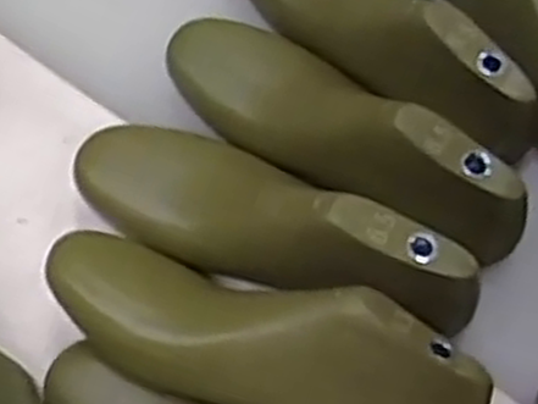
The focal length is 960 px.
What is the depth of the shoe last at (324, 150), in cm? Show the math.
Edge pixels: (167, 46), (524, 223)
True span ≈ 23.6 cm
Span in pixels = sqrt((524 - 167)^2 + (223 - 46)^2) = 398 px
Distance = focal length * true span / span in pixels = 960 * 23.6 / 398 = 56.9 cm
